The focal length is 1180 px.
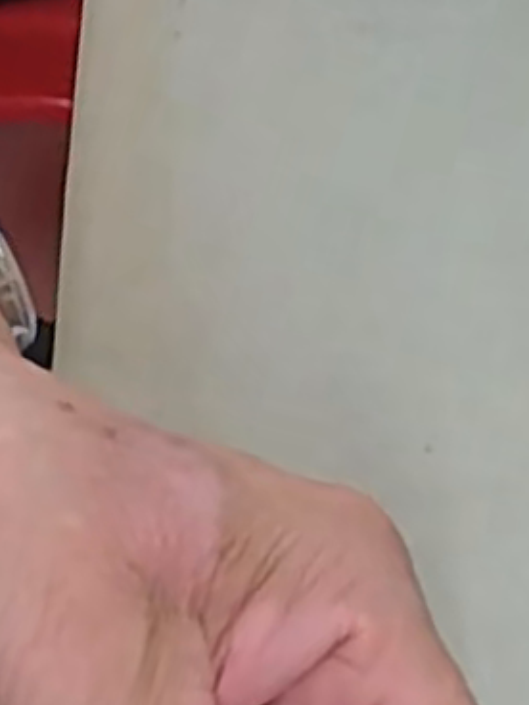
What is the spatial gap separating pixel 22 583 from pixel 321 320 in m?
0.11

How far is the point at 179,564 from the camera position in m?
0.18

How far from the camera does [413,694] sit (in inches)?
6.95

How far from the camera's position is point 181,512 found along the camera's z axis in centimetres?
18.3

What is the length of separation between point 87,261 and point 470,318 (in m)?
0.09

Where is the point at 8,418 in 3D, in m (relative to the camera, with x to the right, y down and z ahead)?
(-0.039, 0.010, 0.189)

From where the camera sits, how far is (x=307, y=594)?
18.0cm

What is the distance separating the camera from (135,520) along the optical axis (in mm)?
181

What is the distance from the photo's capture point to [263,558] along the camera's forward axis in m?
0.18

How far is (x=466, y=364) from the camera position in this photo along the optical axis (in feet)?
0.86

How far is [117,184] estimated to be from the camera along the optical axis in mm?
289

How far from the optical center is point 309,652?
0.18m

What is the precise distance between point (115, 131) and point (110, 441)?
0.13 m

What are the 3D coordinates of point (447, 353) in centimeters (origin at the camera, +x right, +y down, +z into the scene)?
(4.1, 0.0, 26.5)

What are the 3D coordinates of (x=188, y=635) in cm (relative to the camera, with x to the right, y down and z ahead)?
(-1.0, 4.0, 17.8)
